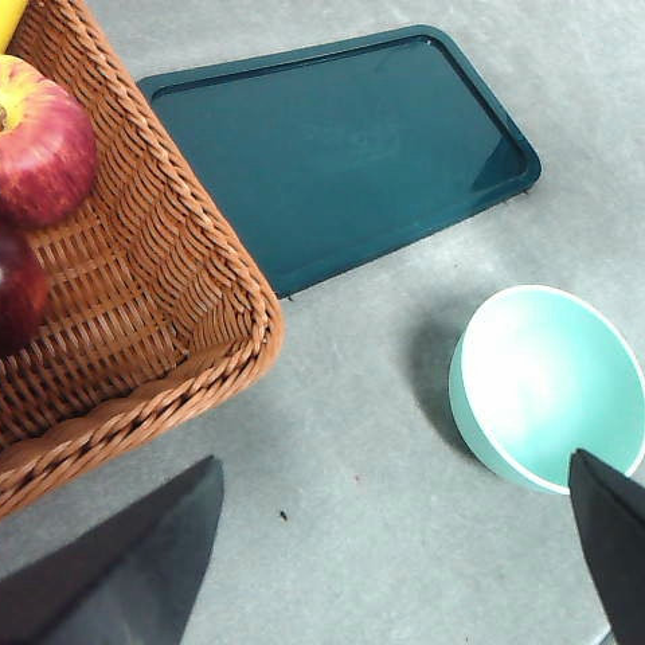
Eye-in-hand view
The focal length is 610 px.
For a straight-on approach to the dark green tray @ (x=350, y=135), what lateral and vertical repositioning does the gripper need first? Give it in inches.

left: 1.4 and up: 1.8

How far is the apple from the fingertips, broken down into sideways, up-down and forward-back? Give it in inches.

left: 6.3, up: 2.1 and forward: 6.4

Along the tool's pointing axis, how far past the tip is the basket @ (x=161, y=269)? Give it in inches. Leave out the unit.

7.7

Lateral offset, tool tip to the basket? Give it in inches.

left: 4.8

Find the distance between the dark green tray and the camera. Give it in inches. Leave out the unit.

16.7

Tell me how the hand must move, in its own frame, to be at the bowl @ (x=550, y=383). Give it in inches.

right: 3.9, down: 4.3 and forward: 10.3

